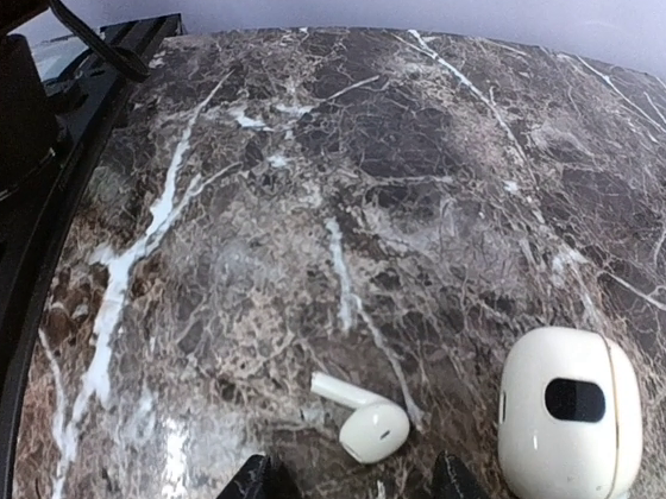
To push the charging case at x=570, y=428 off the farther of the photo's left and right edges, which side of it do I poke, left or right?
right
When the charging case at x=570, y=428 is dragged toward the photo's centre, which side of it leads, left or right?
left
